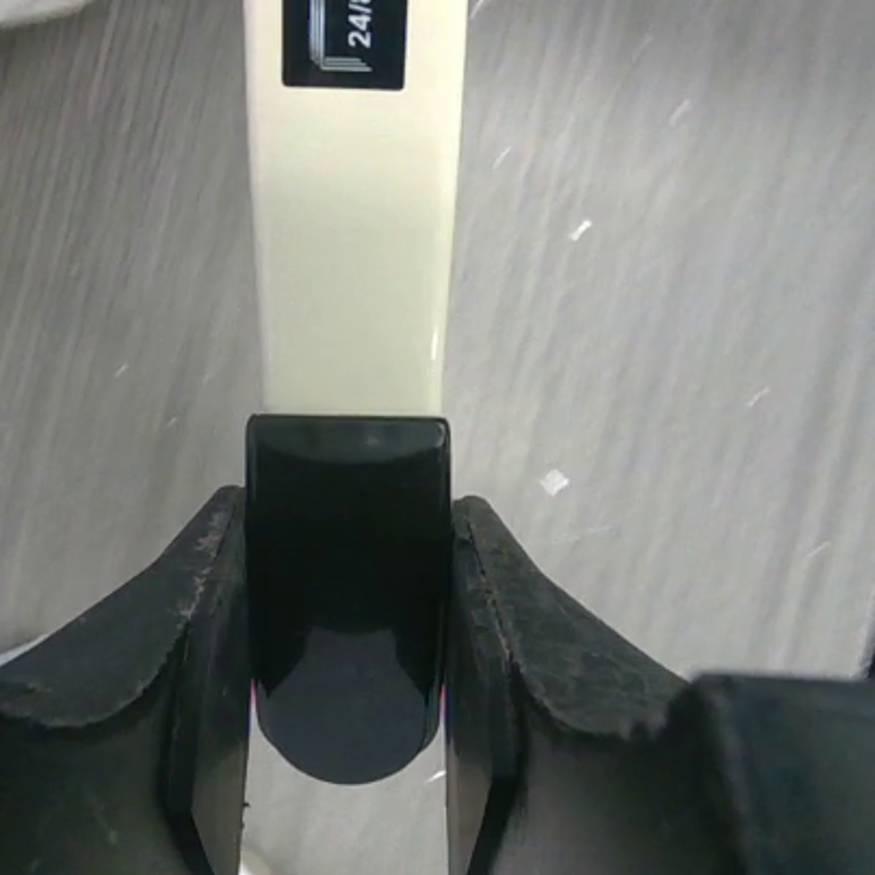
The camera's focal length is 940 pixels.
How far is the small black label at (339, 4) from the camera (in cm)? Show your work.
Actual size ≈ 1.3 cm
Opposite edges: (284, 3), (405, 7)
Size in pixels = √((405 - 284)² + (7 - 3)²) = 121 px
Distance = focal length · actual size / size in pixels = 940 · 1.3 / 121 = 10.1 cm
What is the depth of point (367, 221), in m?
0.105
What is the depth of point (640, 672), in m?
0.079
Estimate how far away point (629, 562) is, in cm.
29.3
